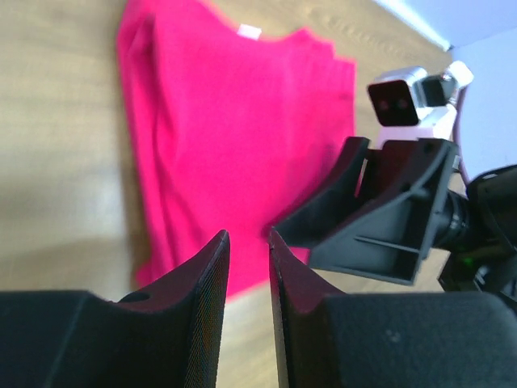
[request] Project the fingertip-to-pink cloth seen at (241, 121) vector onto the approach axis: how long is it?
a: 0.993m
b: 0.254m
c: 0.502m
d: 0.128m
[reply] d
[request] Does the direction the gripper faces take it within 0.05m of the pink cloth?
a: Yes
b: No
[reply] a
